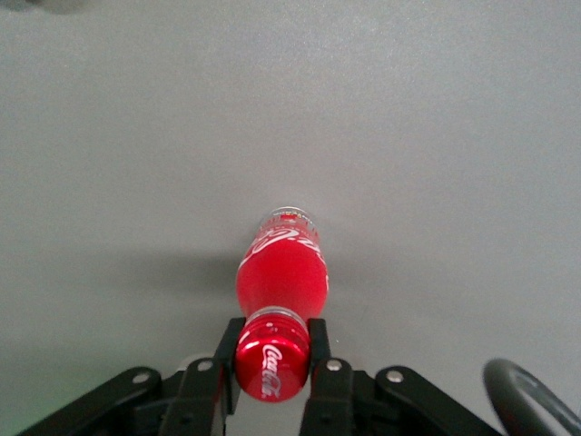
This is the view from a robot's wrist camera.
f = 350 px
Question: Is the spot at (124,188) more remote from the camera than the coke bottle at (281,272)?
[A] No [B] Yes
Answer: [B]

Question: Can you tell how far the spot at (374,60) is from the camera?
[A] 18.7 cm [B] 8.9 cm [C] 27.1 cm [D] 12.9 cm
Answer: [C]

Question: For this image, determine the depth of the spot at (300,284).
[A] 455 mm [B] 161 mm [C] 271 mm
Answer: [B]

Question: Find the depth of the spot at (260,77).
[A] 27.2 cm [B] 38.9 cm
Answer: [A]

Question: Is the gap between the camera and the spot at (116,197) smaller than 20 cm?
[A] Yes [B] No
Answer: [B]

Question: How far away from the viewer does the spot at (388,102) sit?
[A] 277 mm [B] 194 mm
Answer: [A]

